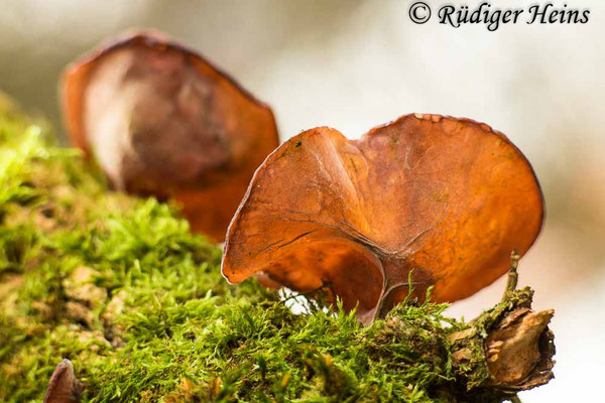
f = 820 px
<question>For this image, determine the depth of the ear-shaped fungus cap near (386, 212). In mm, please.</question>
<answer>Its depth is about 117 millimetres.</answer>
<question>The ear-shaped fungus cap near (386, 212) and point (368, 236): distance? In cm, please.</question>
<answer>Roughly 0.4 centimetres in a straight line.</answer>
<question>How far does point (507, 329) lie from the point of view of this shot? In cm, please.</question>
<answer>Maybe 10.5 centimetres.</answer>
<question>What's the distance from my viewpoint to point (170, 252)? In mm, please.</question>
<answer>The camera is 147 millimetres from point (170, 252).</answer>
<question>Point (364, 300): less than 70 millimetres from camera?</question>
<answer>no</answer>
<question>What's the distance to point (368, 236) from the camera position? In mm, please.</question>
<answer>That's 116 millimetres.</answer>
